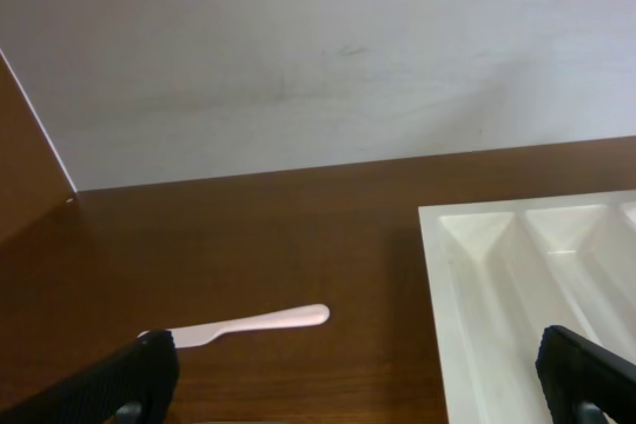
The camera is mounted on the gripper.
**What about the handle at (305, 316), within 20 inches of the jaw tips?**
Yes

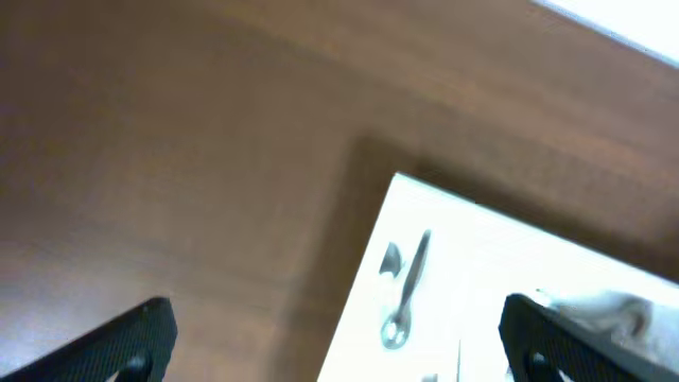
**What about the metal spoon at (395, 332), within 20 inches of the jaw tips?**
Yes

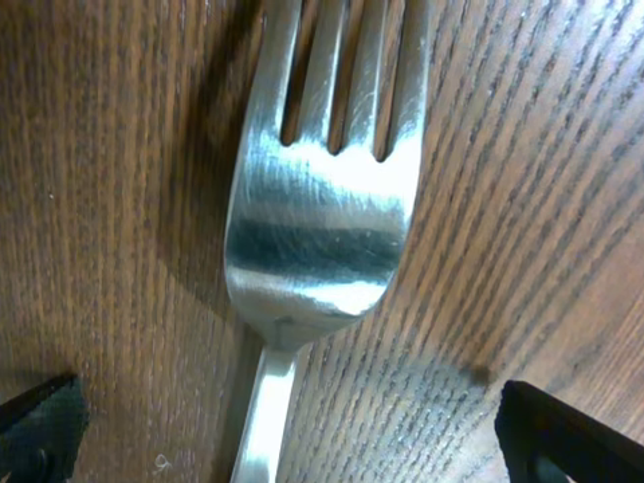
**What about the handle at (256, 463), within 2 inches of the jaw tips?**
Yes

